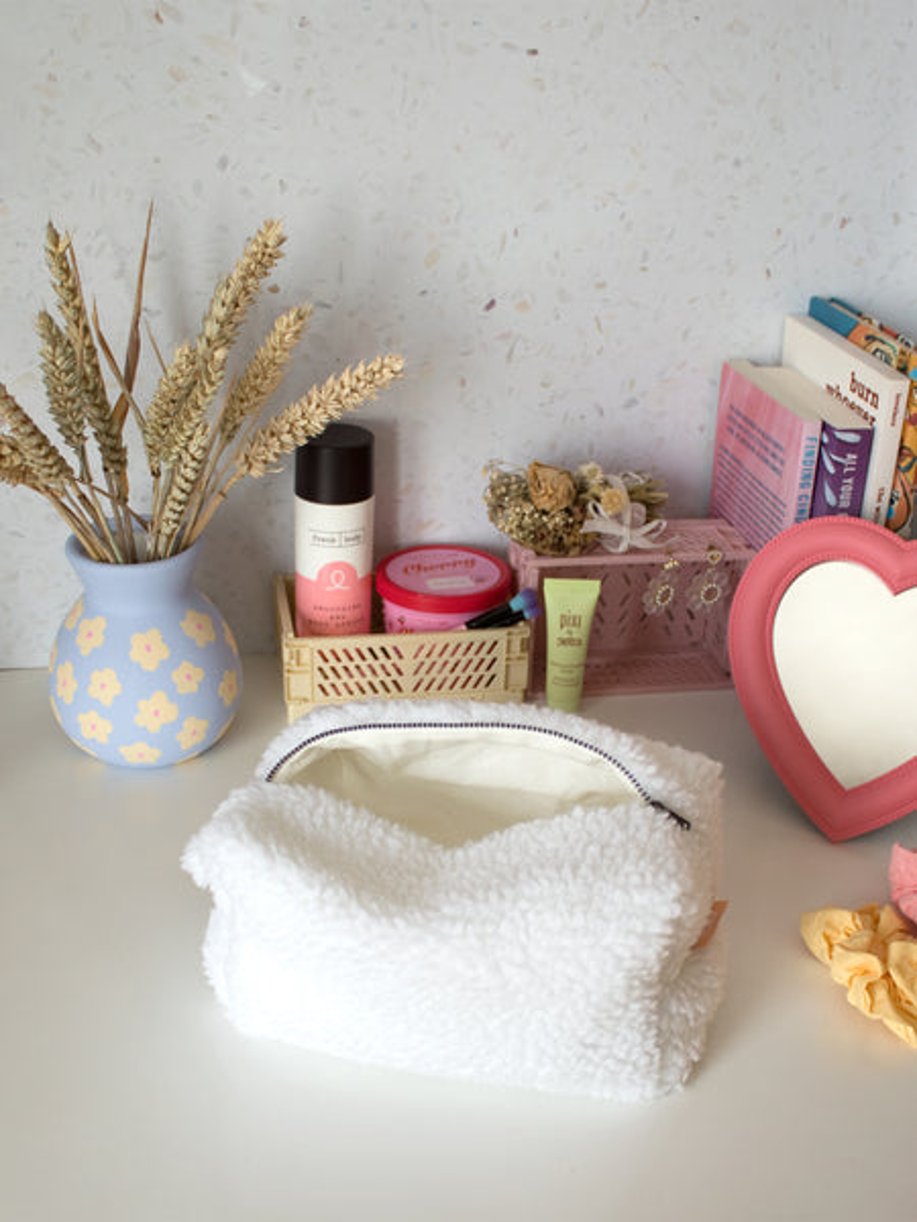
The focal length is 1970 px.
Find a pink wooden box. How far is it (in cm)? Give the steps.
Position in the image: (628, 618)
Opposite edges: (532, 642), (734, 587)
Size in pixels = √((734 - 532)² + (642 - 587)²) = 209 px
True size ≈ 15.1 cm
Distance = focal length · true size / size in pixels = 1970 · 15.1 / 209 = 142.3 cm
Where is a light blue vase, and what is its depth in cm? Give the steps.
Position in the image: (143, 662)
Opposite edges: (125, 565), (164, 766)
Size in pixels = √((164 - 125)² + (766 - 565)²) = 205 px
True size ≈ 13.1 cm
Distance = focal length · true size / size in pixels = 1970 · 13.1 / 205 = 125.9 cm
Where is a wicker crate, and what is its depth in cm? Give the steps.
Position in the image: (398, 662)
Opposite edges: (282, 658), (526, 669)
Size in pixels = √((526 - 282)² + (669 - 658)²) = 244 px
True size ≈ 16.4 cm
Distance = focal length · true size / size in pixels = 1970 · 16.4 / 244 = 132.4 cm
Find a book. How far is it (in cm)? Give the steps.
Position in the image: (856, 394)
Opposite edges: (801, 314), (887, 518)
Size in pixels = √((887 - 801)² + (518 - 314)²) = 221 px
True size ≈ 14.8 cm
Distance = focal length · true size / size in pixels = 1970 · 14.8 / 221 = 131.9 cm
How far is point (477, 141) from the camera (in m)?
1.294
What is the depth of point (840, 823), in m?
1.239
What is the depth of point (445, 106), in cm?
128.1
